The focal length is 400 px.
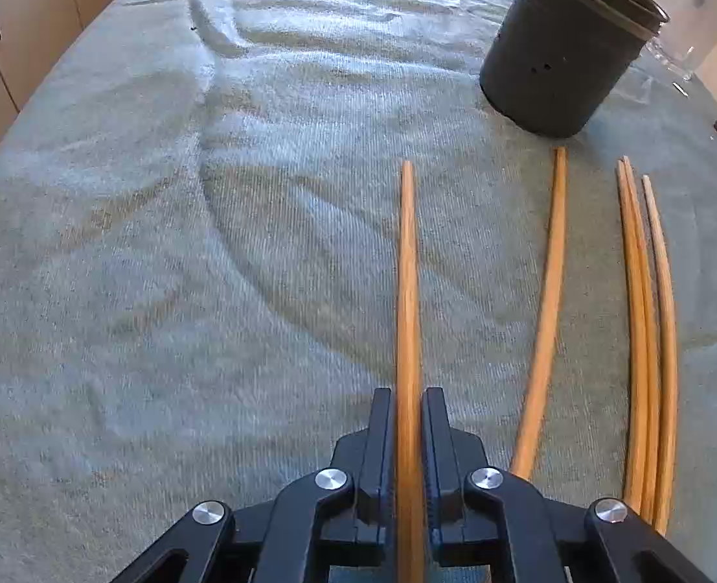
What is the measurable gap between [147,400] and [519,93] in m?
0.227

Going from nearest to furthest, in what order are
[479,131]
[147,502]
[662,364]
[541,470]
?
[147,502] < [541,470] < [662,364] < [479,131]

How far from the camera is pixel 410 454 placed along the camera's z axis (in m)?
0.113

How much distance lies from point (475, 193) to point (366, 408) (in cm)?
10.9

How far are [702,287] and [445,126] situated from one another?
0.185 m

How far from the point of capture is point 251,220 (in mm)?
152

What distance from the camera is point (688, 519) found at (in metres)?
0.115

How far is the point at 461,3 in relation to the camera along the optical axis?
27.0 cm

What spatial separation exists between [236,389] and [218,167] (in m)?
0.095

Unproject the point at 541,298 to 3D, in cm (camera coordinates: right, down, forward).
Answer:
(7.6, 0.3, 15.5)

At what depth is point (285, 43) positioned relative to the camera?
20.7cm

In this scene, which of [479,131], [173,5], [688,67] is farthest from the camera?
[688,67]

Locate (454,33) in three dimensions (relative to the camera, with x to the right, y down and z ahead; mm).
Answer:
(64, -190, 242)

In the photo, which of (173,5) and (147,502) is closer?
(147,502)

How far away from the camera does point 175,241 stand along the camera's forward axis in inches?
5.66

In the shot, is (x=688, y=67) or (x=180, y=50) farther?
(x=688, y=67)

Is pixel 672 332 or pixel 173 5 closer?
pixel 672 332

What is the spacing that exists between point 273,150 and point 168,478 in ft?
0.453

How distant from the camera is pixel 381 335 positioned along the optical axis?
14.0 centimetres

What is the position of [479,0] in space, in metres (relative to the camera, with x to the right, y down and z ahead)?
(0.101, -0.270, 0.282)

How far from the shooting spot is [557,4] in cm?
13.5

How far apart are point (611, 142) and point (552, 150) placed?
6.5cm

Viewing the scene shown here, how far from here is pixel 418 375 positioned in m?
0.130
